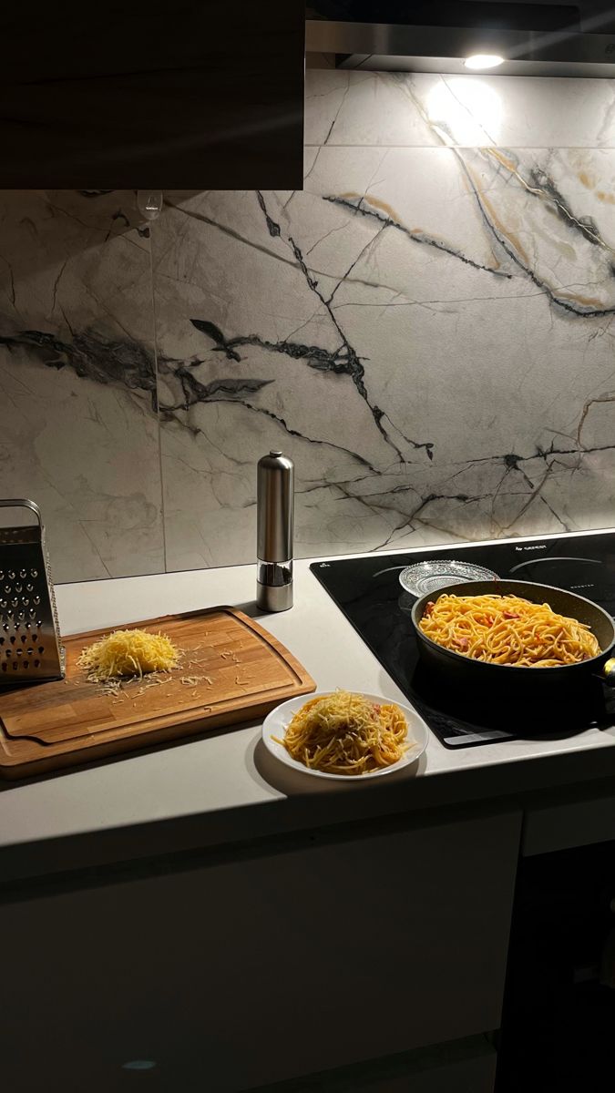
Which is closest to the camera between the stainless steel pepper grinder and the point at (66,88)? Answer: The point at (66,88)
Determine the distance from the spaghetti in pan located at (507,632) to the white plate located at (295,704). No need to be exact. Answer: 0.3 meters
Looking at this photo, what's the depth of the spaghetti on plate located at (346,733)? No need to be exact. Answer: 1.7 meters
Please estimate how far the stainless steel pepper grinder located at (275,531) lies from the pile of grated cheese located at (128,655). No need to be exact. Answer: 0.3 meters
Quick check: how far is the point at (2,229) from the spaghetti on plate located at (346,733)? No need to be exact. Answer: 0.9 meters
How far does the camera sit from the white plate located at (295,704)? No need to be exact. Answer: 1.8 meters
